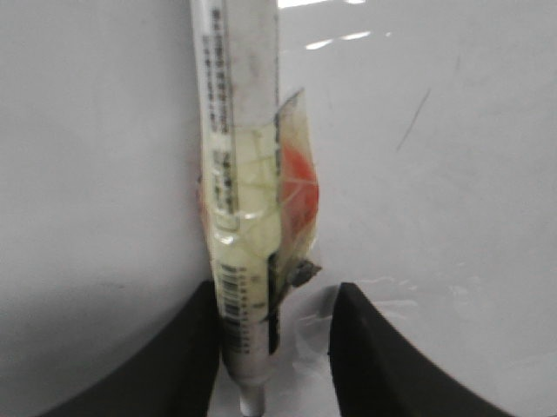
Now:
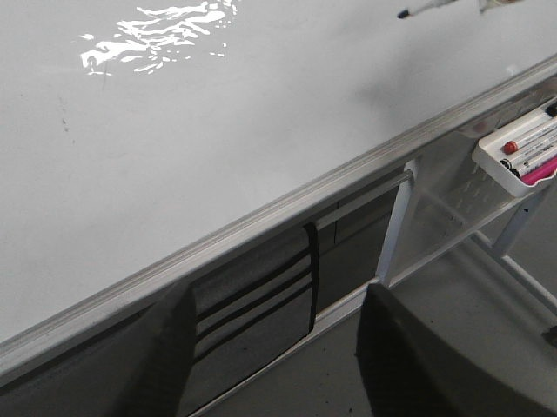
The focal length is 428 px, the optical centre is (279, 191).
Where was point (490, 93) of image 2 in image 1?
out of view
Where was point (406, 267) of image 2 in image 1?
out of view
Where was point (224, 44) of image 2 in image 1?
out of view
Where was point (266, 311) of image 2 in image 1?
out of view
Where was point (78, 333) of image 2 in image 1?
out of view
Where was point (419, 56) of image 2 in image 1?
out of view
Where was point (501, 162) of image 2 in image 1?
out of view
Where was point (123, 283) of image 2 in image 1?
out of view
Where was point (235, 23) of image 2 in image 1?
out of view
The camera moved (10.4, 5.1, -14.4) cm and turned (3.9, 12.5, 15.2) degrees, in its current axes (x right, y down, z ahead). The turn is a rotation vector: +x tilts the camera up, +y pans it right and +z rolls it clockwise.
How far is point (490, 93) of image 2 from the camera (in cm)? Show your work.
In image 1: out of view, so can't triangulate
Estimated depth ≈ 39.6 cm
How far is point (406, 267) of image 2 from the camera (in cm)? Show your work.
In image 1: out of view, so can't triangulate
Estimated depth ≈ 73.3 cm
